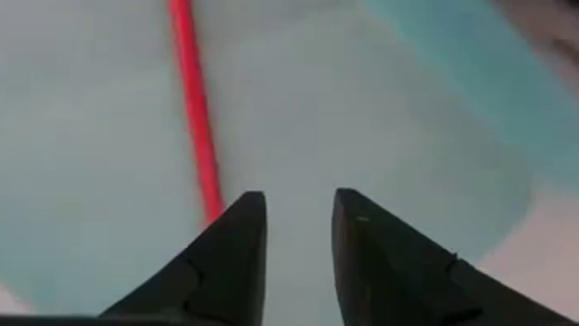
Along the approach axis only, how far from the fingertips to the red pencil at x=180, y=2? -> 3.5 inches.
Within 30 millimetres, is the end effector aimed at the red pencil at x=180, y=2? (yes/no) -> No.
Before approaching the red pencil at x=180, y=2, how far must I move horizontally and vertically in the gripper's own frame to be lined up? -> Left by 1.3 inches / up by 1.4 inches.
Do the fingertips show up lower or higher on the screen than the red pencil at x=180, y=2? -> Lower.
